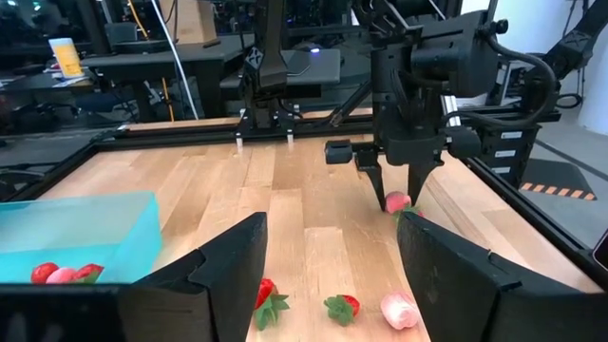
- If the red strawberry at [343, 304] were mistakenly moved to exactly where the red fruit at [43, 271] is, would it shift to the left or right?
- Left
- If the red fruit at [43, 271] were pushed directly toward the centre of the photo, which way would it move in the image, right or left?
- Right
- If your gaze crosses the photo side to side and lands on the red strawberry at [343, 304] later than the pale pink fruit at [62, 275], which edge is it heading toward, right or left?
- Right
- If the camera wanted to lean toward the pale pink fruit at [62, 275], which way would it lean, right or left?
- Left
